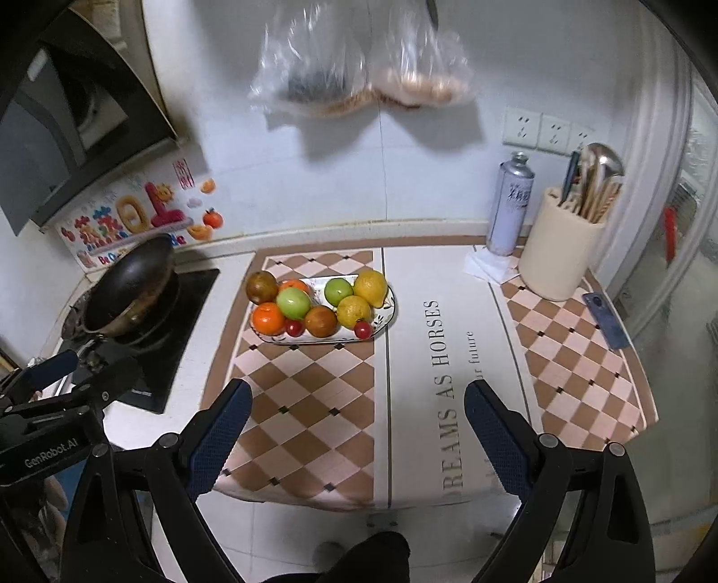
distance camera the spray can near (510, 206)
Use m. around 0.495 meters
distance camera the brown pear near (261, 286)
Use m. around 0.486 meters
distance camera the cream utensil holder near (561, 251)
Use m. around 0.409 meters
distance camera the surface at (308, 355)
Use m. around 0.475 meters
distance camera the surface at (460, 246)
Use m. around 0.625 meters
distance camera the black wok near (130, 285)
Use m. around 0.563 meters
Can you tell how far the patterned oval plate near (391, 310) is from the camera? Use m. around 0.490 meters
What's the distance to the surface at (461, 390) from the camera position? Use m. around 0.400 meters
